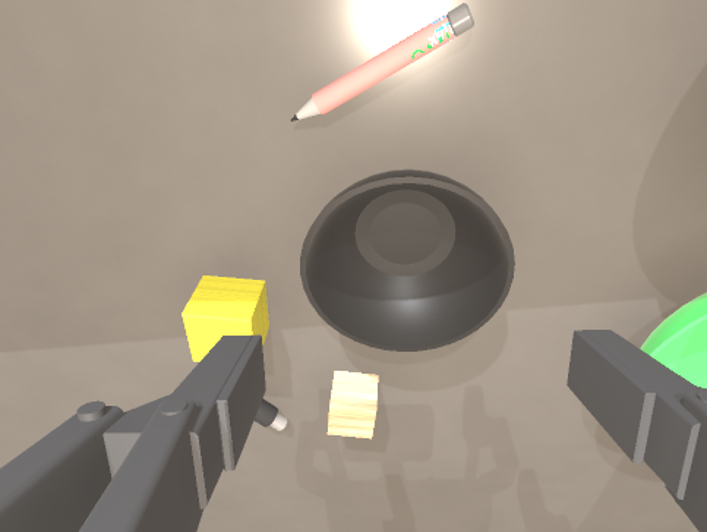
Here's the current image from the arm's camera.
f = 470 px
### Determine whether the pen at (388, 62) is positioned farther from the camera than the cube at (353, 405).
Options: Yes | No
No

### Please tell me the depth of the bowl at (407, 261) as seen from the camera.
Options: 60cm | 6cm | 13cm | 28cm
28cm

### Depth reading at the block at (224, 312)?
Options: 51cm | 27cm | 97cm
27cm

### How much distance separates the camera from the plug at (270, 416)?
Options: 36cm | 20cm
36cm

### The spot at (312, 365): how much farther than the spot at (210, 179)?
Options: 8cm | 40cm | 23cm | 14cm
8cm

### How far does the camera sit from the spot at (580, 210)?
Options: 25cm | 82cm | 46cm | 14cm
25cm

### Tell me which of the spot at (5, 164) and the spot at (95, 327) is more distant from the lens.
Options: the spot at (95, 327) | the spot at (5, 164)
the spot at (95, 327)

